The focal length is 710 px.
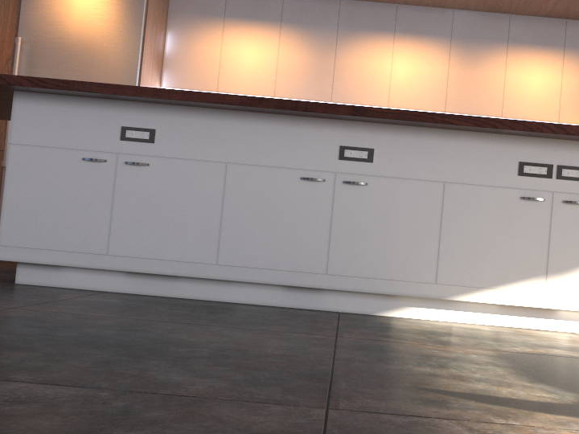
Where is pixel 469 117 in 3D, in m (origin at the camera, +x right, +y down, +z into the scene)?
(0.82, -0.45, 3.21)

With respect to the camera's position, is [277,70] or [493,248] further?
[277,70]

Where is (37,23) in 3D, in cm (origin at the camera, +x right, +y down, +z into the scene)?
(-192, -148, 566)

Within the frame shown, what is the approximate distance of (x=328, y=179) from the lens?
3363mm

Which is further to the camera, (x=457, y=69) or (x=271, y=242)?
(x=457, y=69)

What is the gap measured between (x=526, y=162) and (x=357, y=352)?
1655 mm

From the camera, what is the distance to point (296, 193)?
11.1 ft

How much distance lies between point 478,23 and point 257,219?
140 inches

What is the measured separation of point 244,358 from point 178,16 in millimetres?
4919

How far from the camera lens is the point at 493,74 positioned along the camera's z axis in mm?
5958

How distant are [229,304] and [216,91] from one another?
3.19 m

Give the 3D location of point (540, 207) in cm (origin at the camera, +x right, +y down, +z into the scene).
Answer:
(118, -4, 327)

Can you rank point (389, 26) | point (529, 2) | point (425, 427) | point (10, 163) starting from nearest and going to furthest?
point (425, 427), point (10, 163), point (529, 2), point (389, 26)

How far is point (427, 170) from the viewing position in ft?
10.9

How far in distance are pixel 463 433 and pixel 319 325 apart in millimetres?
1528

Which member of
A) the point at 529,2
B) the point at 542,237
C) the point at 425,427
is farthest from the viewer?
the point at 529,2

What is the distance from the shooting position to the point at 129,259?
3.43 metres

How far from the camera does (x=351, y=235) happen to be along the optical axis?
3.34 m

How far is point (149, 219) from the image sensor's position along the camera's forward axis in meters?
3.42

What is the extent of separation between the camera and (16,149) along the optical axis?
3.49 metres

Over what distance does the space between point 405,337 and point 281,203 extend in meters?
1.08

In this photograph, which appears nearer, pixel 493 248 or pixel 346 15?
pixel 493 248

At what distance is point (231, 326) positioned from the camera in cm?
247
